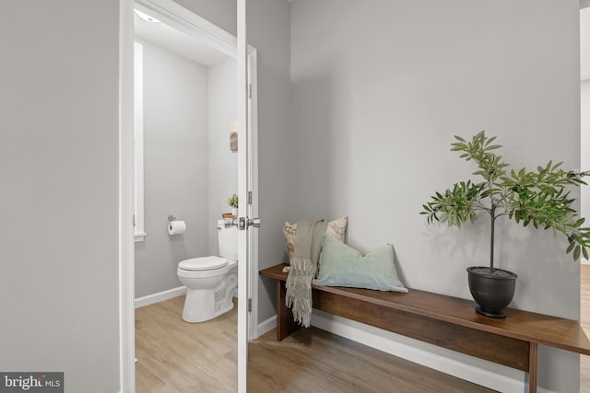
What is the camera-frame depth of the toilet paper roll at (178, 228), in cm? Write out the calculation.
Opposite edges: (168, 227), (186, 227)
Real span parallel to the image plane ≈ 18.8 cm
Span in the image = 186 - 168 = 18 px
Focal length ≈ 290 px
Distance from the camera = focal length · real span / span in the image = 290 · 18.8 / 18 = 302.9 cm
